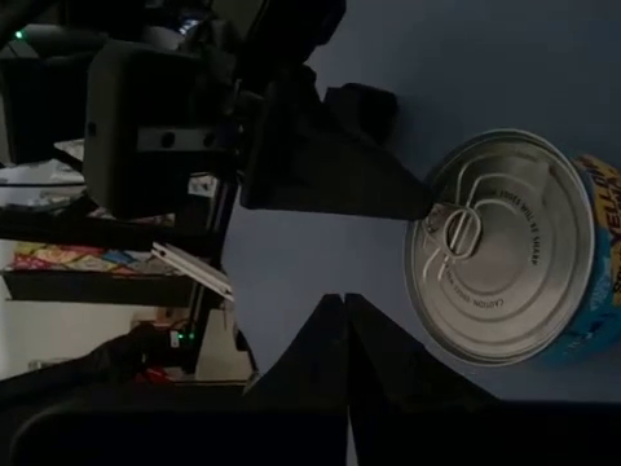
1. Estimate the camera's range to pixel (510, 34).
196 millimetres.
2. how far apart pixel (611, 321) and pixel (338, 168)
116 millimetres.
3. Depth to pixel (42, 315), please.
3547 millimetres.
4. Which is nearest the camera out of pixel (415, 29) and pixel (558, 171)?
Pixel (558, 171).
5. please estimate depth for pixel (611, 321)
134 millimetres.
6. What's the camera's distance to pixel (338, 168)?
192 millimetres.
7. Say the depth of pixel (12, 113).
188 millimetres.
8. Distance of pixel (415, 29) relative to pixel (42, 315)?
4144 millimetres.
